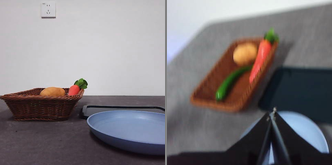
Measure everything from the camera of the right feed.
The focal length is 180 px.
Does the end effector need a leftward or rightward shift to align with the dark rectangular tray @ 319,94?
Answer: Going by the photo, right.
